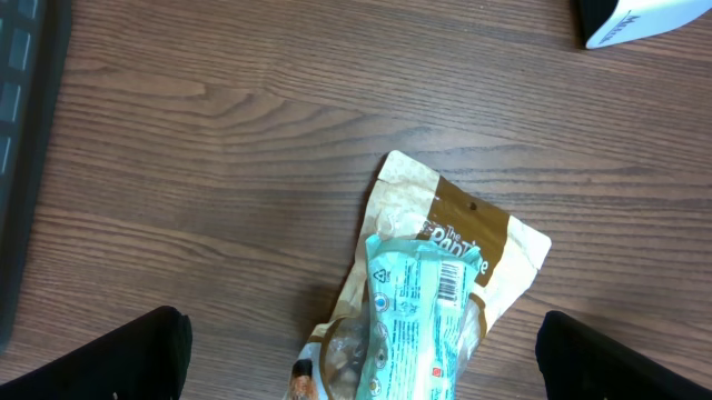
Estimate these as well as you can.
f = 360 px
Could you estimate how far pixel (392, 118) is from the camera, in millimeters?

296mm from the camera.

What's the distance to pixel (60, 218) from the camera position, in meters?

It's roughly 0.297m from the lens.

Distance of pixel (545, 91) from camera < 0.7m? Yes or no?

Yes.

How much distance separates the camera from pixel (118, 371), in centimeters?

Approximately 7.1cm.

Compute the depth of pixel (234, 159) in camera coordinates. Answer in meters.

I'd estimate 0.296m.

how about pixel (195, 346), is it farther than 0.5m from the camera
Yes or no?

No.

